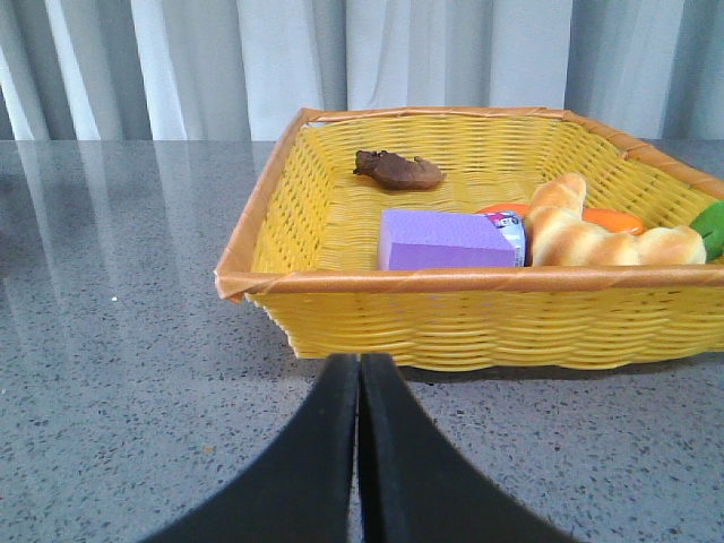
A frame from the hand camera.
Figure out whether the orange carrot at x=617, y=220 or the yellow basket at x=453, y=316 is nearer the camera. the yellow basket
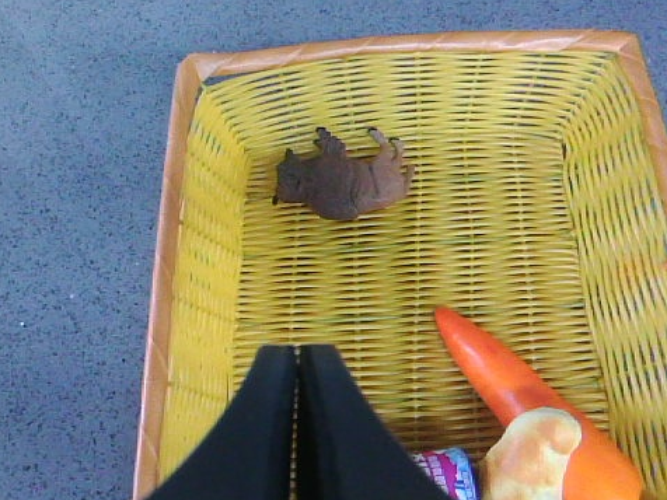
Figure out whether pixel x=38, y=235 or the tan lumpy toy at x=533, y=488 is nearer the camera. the tan lumpy toy at x=533, y=488
